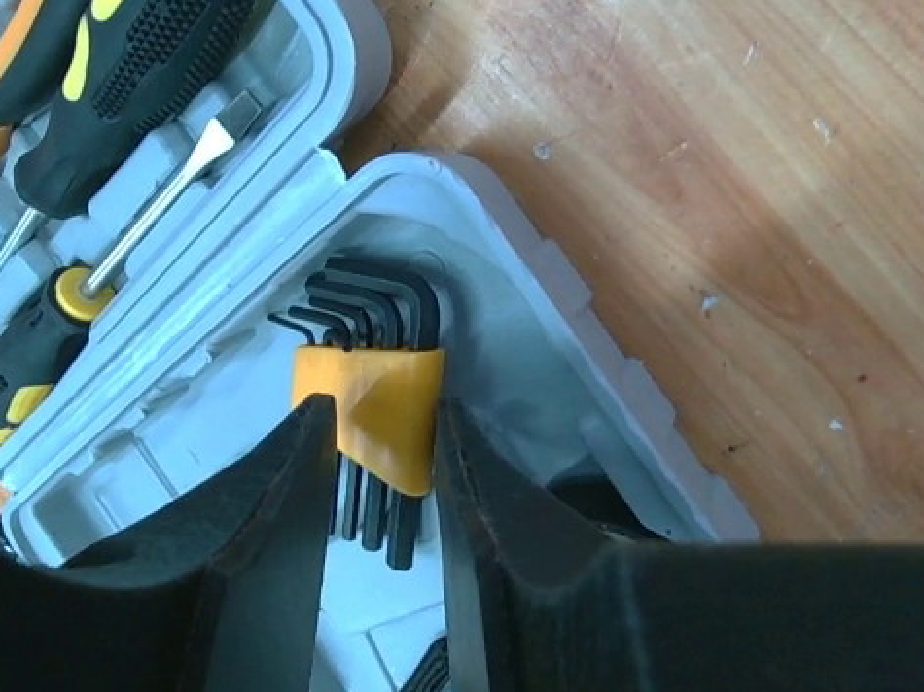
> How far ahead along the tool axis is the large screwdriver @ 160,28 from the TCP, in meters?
0.047 meters from the fingertips.
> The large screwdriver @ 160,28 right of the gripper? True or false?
false
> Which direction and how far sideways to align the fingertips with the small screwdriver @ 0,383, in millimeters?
Best guess: 106 millimeters left.
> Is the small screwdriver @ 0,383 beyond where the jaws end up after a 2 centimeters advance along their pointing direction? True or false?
true
